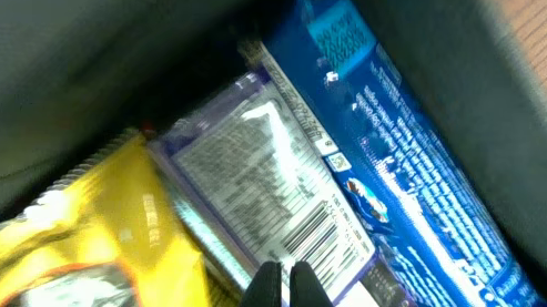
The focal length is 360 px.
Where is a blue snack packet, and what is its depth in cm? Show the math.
Position in the image: (427, 222)
Edges: (353, 204), (443, 146)
Span in the image = sqrt((443 - 353)^2 + (204 - 146)^2) = 107 px
Actual span ≈ 3.6 cm
Depth = focal length * actual span / span in the image = 360 * 3.6 / 107 = 12.1 cm
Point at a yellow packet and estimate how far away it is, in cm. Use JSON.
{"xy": [77, 279], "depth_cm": 11.2}
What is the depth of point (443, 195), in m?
0.12
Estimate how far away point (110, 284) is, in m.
0.11
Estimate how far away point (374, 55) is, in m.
0.11
